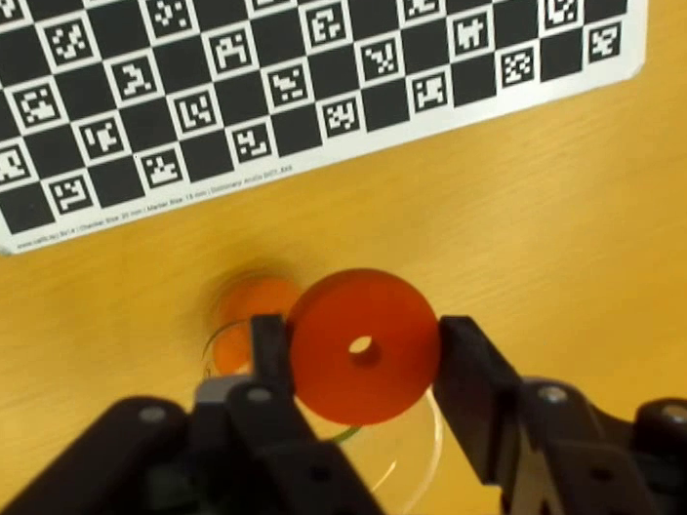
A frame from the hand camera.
By my estimate, the spot at pixel (484, 4) is 308 millimetres from the camera.
Relative to the round orange block @ (364, 381), the spot at pixel (130, 98) is further back by 116 millimetres.
The spot at pixel (352, 505) lies at roughly 91 millimetres from the camera.
Going straight from the spot at pixel (77, 426) to the round orange block @ (364, 381) covers 233 millimetres.
